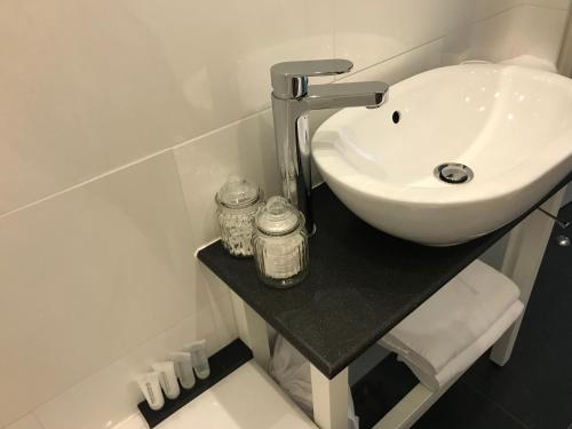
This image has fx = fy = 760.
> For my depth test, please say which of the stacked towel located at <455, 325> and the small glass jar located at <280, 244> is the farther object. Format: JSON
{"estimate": "stacked towel"}
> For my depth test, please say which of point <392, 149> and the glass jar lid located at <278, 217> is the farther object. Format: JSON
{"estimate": "point <392, 149>"}
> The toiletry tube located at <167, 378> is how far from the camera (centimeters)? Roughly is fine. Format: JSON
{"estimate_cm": 137}
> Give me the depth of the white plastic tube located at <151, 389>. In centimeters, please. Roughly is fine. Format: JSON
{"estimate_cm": 136}
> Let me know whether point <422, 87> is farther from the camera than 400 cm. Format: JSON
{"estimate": false}
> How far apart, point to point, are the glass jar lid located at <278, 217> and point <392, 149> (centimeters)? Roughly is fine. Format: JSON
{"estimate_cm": 34}
